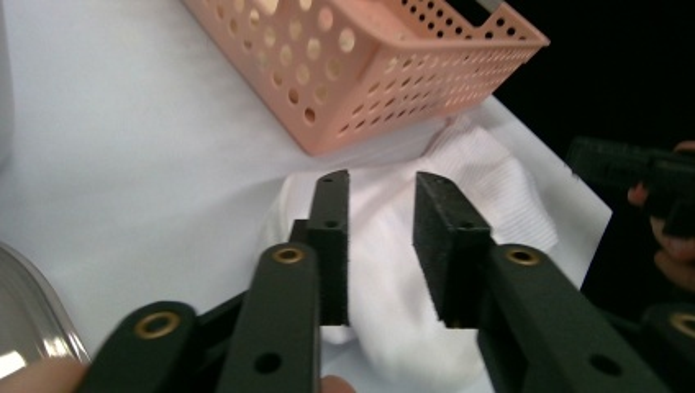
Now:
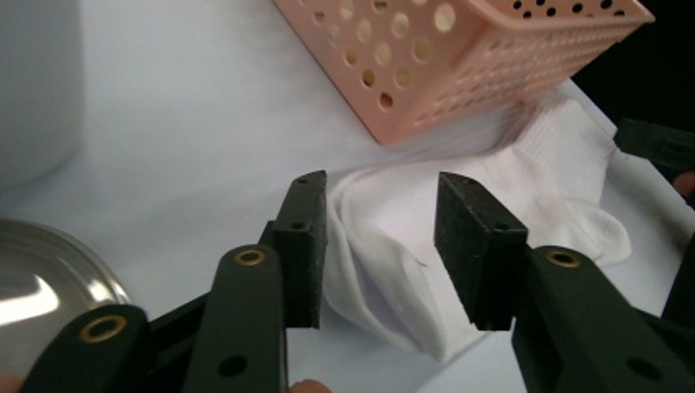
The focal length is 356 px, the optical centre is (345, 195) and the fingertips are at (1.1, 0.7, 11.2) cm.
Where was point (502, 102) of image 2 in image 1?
[427, 115]
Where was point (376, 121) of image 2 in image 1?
[303, 134]
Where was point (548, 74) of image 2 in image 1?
[464, 90]
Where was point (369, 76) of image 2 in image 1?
[294, 94]
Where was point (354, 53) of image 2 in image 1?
[280, 75]
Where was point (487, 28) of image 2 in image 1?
[380, 47]
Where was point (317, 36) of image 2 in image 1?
[247, 61]
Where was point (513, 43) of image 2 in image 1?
[412, 61]
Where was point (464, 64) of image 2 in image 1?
[367, 79]
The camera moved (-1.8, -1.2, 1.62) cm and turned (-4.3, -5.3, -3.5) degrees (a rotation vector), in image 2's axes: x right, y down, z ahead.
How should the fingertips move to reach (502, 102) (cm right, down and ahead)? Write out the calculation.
In image 1: (427, 115)
Lens distortion: small
Corrected for the turn = (427, 115) rotated by (4.3, 5.3, 3.5) degrees = (470, 90)
Parallax in x = 470 - 502 = -32 px
Pixels from centre = 470 - 345 = 125 px
Depth = (focal length * move right - pixels from centre * move ahead) / parallax = (356 * (-1.8) - 125 * 1.62) / (-32) = (-640.8 - 202.5) / (-32) = -843.3 / (-32) = 26.4 cm
Right of the camera = (x - centre x) * depth / focal length = (502 - 345) * 26.4 / 356 = 11.6 cm
Down from the camera = (y - centre y) * depth / focal length = (102 - 195) * 26.4 / 356 = -6.9 cm
Offset = (right, down, depth) - fingertips = (11.6, -6.9, 26.4) - (1.1, 0.7, 11.2) = (10.5, -7.6, 15.2) cm
Would closing now pinch that exact spot? no
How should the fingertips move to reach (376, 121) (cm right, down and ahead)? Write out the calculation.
In image 1: (303, 134)
Lens distortion: small
Corrected for the turn = (303, 134) rotated by (4.3, 5.3, 3.5) degrees = (340, 105)
Parallax in x = 340 - 376 = -36 px
Pixels from centre = 340 - 345 = -5 px
Depth = (focal length * move right - pixels from centre * move ahead) / parallax = (356 * (-1.8) - (-5) * 1.62) / (-36) = (-640.8 - (-8.1)) / (-36) = -632.7 / (-36) = 17.6 cm
Right of the camera = (x - centre x) * depth / focal length = (376 - 345) * 17.6 / 356 = 1.5 cm
Down from the camera = (y - centre y) * depth / focal length = (121 - 195) * 17.6 / 356 = -3.7 cm
Offset = (right, down, depth) - fingertips = (1.5, -3.7, 17.6) - (1.1, 0.7, 11.2) = (0.4, -4.4, 6.4) cm
Would closing now pinch that exact spot? no
